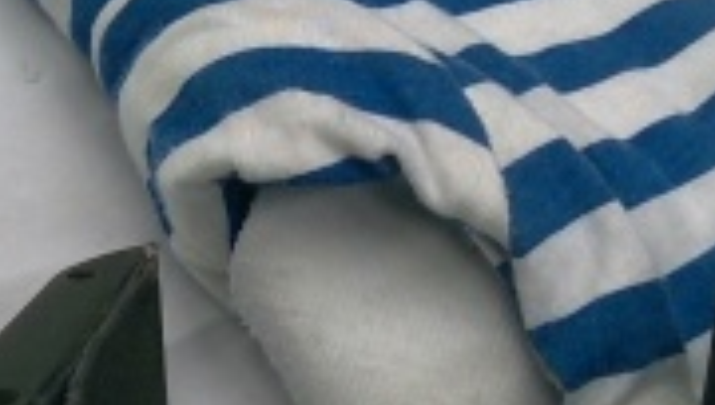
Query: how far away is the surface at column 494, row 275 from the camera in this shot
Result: Approximately 4 inches
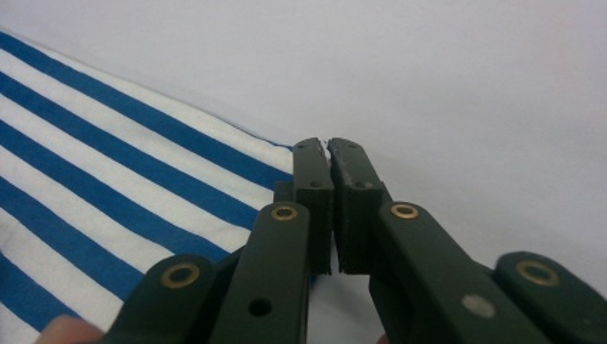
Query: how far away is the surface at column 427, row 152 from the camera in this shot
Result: Approximately 5 inches
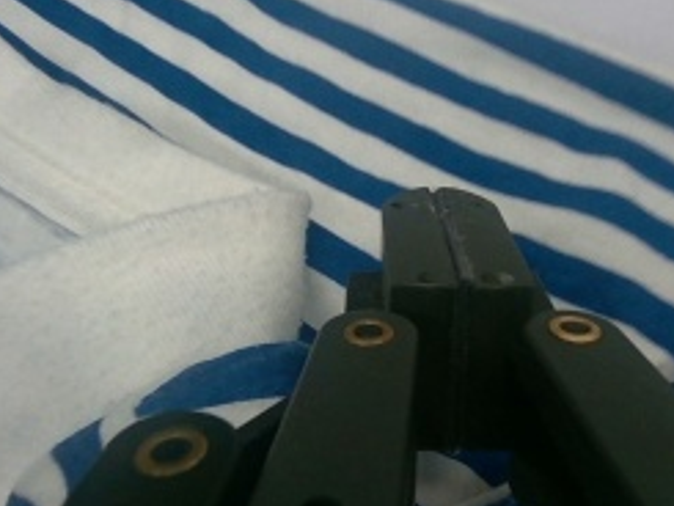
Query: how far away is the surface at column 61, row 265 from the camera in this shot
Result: Approximately 4 inches
